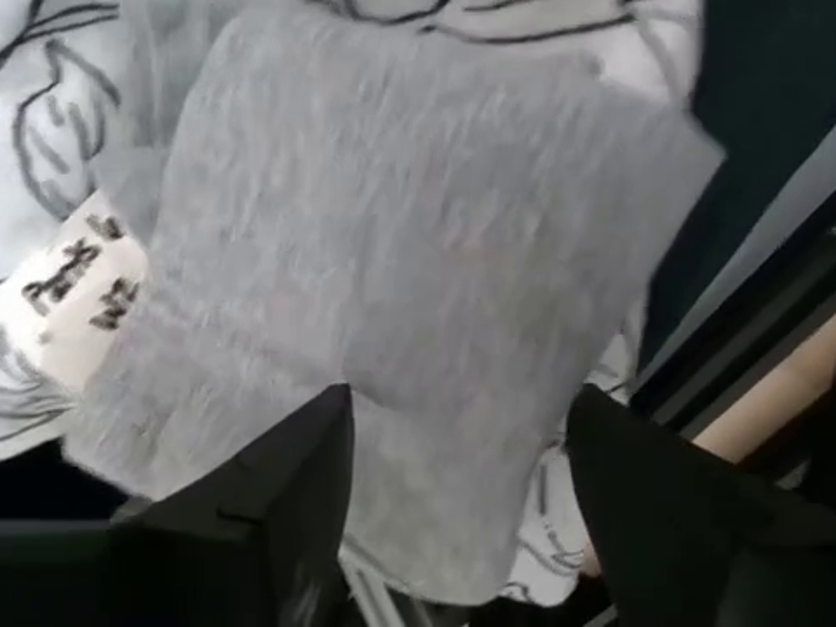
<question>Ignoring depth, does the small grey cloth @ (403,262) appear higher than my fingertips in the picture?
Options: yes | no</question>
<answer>yes</answer>
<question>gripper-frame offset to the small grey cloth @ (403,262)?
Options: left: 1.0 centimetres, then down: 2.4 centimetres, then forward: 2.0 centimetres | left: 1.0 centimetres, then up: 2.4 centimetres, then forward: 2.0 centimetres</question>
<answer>left: 1.0 centimetres, then up: 2.4 centimetres, then forward: 2.0 centimetres</answer>
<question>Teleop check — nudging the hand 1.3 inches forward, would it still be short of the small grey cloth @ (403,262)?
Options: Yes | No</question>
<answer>No</answer>
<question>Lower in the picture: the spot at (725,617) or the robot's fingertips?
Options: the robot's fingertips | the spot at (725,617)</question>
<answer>the spot at (725,617)</answer>
